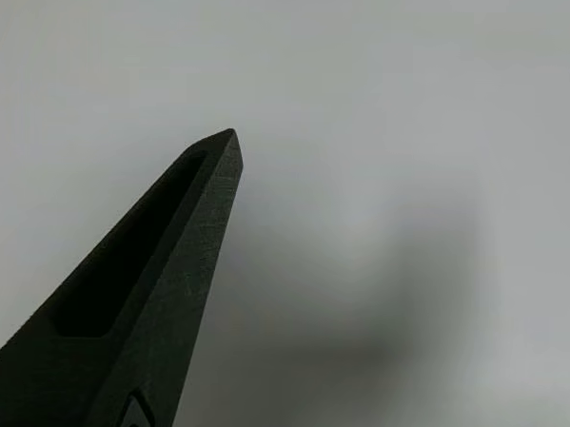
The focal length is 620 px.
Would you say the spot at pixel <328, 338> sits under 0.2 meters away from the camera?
no
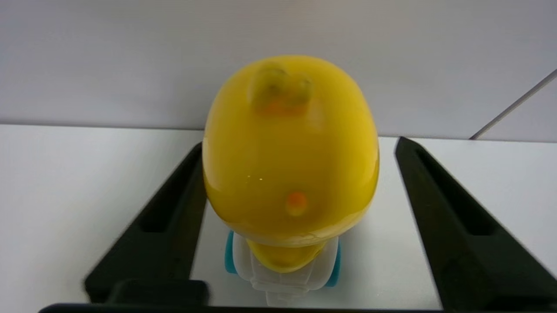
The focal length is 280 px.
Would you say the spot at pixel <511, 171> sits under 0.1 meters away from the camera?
no
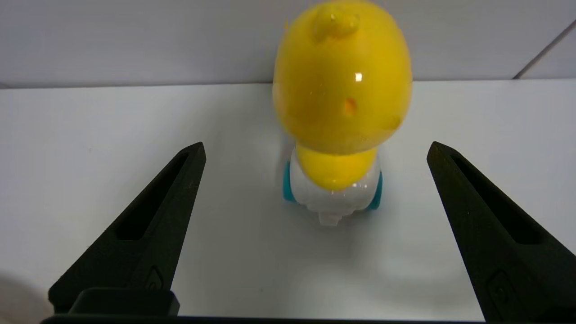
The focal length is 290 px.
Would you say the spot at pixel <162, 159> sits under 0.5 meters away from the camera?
yes
